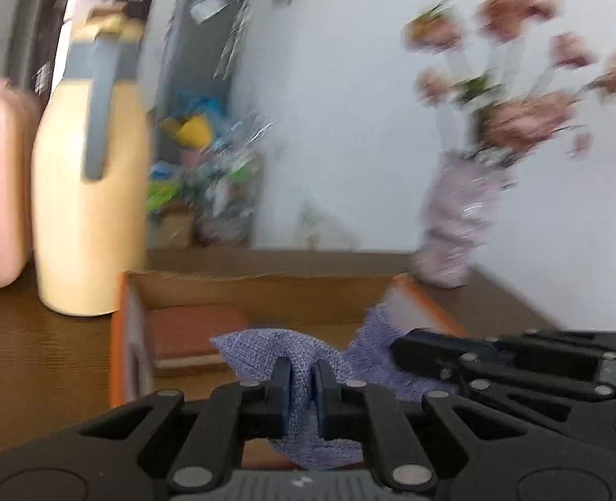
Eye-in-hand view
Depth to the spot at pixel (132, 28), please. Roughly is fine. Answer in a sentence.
The range from the camera to the spot at pixel (132, 28) is 29cm.
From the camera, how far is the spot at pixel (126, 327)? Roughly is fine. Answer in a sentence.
The z-distance from the camera to the spot at pixel (126, 327) is 27cm.
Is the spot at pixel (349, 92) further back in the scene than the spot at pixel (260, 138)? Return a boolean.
false
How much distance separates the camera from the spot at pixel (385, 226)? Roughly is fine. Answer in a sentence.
Judging by eye, the spot at pixel (385, 226) is 116cm from the camera.
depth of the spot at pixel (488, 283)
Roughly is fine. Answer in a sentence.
Measured from the camera, the spot at pixel (488, 283) is 73cm away.
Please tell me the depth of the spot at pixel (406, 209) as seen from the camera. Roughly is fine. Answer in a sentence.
The camera's distance to the spot at pixel (406, 209) comes out to 108cm.
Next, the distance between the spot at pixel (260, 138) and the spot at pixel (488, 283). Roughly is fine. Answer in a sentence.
The spot at pixel (260, 138) and the spot at pixel (488, 283) sit about 166cm from each other.
